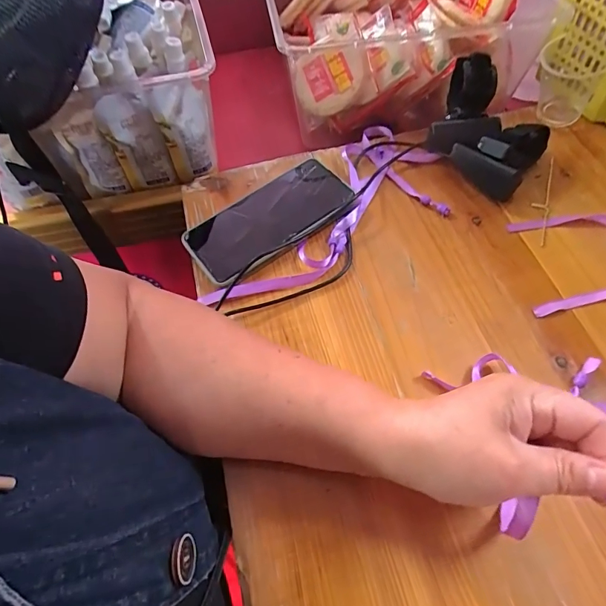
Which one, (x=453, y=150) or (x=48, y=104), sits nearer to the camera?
(x=48, y=104)

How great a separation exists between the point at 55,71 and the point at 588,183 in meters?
0.512

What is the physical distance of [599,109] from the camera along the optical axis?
1.509 feet

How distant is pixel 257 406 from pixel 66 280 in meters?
0.132

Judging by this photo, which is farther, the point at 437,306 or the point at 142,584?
the point at 437,306

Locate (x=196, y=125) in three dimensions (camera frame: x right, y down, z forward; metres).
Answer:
(-0.118, -0.196, 0.459)

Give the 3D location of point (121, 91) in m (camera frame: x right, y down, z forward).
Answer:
(-0.170, -0.198, 0.389)

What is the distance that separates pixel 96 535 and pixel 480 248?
0.362m

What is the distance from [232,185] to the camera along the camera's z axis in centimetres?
44.4

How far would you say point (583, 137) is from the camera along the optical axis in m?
0.463

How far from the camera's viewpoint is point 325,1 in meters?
0.594

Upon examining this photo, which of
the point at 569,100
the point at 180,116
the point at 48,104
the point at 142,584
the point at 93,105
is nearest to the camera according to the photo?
the point at 142,584

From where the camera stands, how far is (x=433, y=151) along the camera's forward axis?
1.467 feet

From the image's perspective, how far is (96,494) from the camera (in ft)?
0.618

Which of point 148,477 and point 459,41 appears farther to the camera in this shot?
point 459,41

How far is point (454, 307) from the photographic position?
0.354 m

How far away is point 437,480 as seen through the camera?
0.214 metres

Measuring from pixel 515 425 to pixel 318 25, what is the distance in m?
0.533

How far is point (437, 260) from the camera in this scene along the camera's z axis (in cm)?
38.0

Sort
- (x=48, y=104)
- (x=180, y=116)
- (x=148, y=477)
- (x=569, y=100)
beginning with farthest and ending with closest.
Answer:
(x=569, y=100) → (x=180, y=116) → (x=48, y=104) → (x=148, y=477)

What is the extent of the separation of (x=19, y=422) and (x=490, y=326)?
325mm

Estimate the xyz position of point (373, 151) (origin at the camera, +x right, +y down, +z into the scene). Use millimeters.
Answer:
(77, -164, 449)

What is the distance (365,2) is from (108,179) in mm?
410
